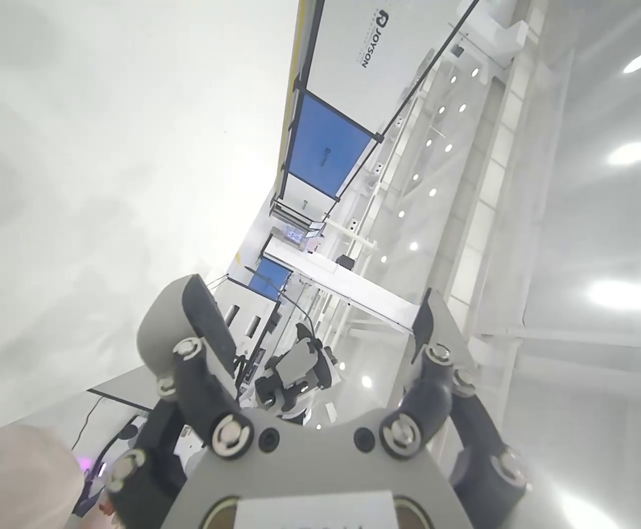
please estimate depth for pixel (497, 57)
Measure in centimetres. 462cm.
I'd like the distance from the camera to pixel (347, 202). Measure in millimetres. 6374mm.
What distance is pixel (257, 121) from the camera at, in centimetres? Looks like 38cm.
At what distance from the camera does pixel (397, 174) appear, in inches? Somewhere near 259in.
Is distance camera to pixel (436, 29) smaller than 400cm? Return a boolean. true
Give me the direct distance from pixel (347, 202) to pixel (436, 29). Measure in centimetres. Around 491cm.
